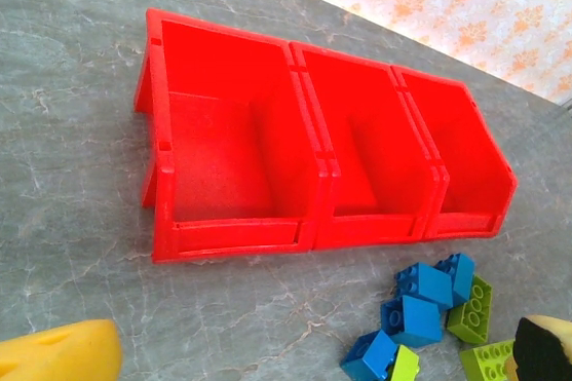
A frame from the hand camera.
If tape were laid horizontally from the left edge of the picture, which would it reach only using more tape, the green lego at (484, 363) or the blue lego at (372, 354)?
Answer:
the green lego
With x set to the blue lego at (372, 354)'s center column, would img[:, x:] contain the green lego at (484, 363)'s center?
Answer:
yes
To move the blue brick at (420, 280) off the picture by the shortest route, should it be slid left or right?
Answer:
right
If you cut the photo in half but wanted to keep the blue brick at (420, 280), which half would you keep, left or right?
Answer:
right
